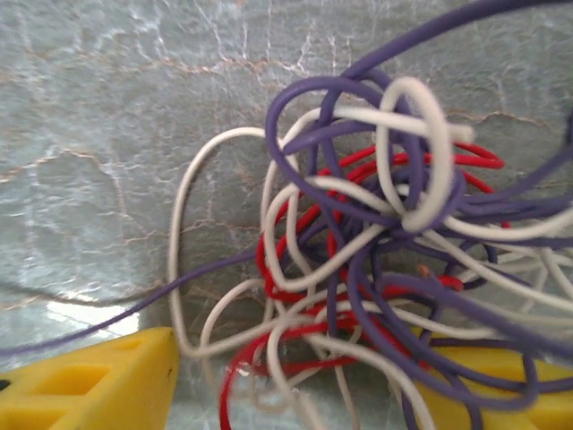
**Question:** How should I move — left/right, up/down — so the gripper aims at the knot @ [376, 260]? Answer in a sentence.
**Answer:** Correction is 0.018 metres to the right and 0.031 metres up.

